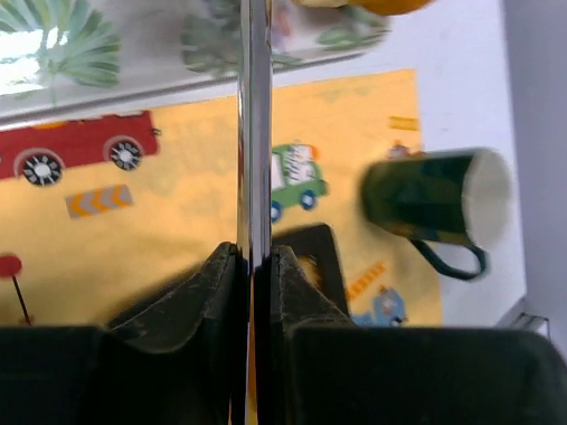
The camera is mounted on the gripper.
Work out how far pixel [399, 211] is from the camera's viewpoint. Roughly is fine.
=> Maybe 38 centimeters.
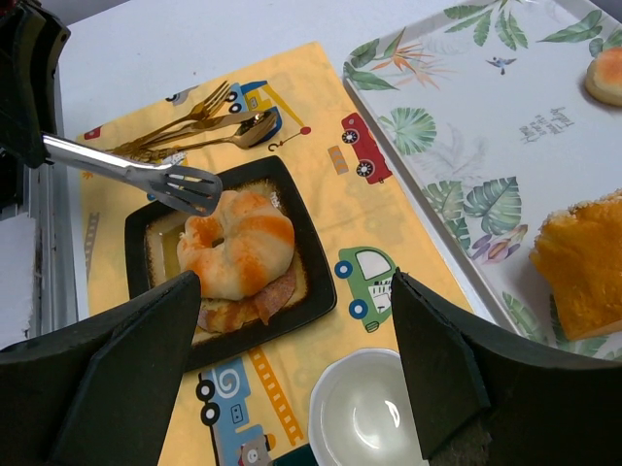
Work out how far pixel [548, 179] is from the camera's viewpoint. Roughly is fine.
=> Maybe 38 centimeters.
